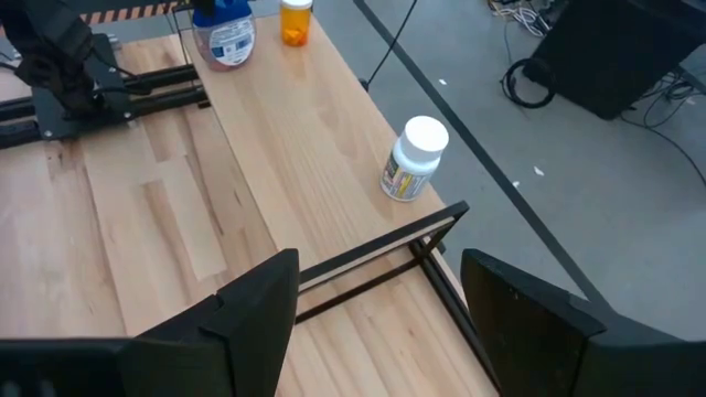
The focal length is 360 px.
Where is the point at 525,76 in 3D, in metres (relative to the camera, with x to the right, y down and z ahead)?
(1.049, -0.743, 2.135)

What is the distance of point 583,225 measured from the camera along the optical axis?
5.575ft

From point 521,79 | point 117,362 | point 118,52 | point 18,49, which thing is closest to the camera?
point 117,362

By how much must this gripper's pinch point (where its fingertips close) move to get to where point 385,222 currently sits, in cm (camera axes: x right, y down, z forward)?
(2.8, 0.5, 28.9)

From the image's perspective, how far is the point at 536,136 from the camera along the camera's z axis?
194.5cm

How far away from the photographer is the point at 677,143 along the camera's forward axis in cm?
210.1

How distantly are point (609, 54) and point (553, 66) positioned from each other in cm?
26.2

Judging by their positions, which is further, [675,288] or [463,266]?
[675,288]

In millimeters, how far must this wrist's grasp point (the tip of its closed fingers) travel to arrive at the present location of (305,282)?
223

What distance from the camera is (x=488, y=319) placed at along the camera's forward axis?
0.090 metres

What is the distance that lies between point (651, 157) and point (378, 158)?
2303 millimetres

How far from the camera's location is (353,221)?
1.289 ft

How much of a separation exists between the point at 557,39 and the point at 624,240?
1094 millimetres

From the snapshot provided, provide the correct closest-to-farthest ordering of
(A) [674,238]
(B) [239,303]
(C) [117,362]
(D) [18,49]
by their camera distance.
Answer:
(C) [117,362], (B) [239,303], (D) [18,49], (A) [674,238]

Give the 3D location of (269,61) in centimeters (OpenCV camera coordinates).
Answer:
(-11.2, -19.3, 49.5)

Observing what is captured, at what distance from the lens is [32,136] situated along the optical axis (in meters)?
0.529

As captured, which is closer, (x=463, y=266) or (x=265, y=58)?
(x=463, y=266)

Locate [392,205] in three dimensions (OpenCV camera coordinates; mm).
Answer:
(47, 6, 411)

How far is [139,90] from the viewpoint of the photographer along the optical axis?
600 mm

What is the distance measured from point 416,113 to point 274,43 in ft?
4.826

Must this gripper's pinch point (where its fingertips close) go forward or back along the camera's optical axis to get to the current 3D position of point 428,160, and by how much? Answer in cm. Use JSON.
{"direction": "forward", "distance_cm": 24.2}

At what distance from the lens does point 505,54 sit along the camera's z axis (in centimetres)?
227.7

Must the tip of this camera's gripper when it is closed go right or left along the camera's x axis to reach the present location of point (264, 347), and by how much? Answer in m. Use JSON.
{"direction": "left", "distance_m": 0.029}

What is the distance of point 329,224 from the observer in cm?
38.6

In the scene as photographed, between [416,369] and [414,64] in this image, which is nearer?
[416,369]

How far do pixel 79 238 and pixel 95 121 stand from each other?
0.188m

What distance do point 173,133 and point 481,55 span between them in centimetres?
214.3
